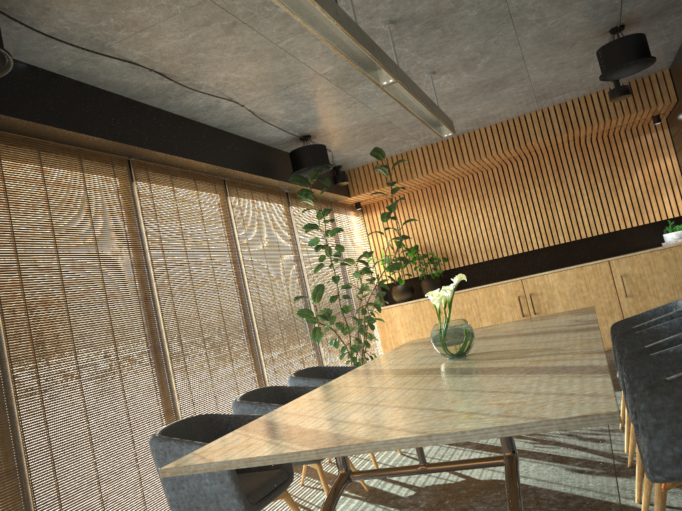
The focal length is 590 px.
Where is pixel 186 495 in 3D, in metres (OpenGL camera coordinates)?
(-0.88, -1.37, -3.37)

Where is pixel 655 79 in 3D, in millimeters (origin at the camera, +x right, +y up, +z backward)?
(4075, 2286, -7665)

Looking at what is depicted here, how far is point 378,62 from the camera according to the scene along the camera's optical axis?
375cm

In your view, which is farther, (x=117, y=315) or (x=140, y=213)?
(x=140, y=213)

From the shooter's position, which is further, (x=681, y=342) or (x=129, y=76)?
(x=129, y=76)

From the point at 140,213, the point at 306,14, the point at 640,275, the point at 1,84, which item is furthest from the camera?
the point at 640,275

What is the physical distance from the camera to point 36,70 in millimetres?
4061

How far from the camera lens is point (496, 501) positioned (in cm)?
378

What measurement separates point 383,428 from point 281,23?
307 cm

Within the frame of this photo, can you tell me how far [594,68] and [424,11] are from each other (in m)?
3.32

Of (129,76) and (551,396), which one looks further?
(129,76)

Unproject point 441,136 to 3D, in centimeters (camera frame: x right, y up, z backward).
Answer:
(102, 121, -596)

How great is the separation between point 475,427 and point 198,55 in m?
3.53

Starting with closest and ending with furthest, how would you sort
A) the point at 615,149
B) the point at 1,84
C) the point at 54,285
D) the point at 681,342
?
the point at 681,342, the point at 1,84, the point at 54,285, the point at 615,149

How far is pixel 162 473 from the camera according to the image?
98.2 inches

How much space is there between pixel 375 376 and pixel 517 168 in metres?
6.47

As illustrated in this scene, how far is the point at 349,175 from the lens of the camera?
9.30 meters

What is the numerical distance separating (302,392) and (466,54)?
3.46 meters

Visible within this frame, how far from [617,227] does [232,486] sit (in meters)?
7.56

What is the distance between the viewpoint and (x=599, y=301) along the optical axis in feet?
27.6

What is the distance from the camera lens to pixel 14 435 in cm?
354

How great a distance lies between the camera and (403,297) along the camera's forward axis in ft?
31.7

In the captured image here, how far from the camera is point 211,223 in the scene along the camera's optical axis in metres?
6.01
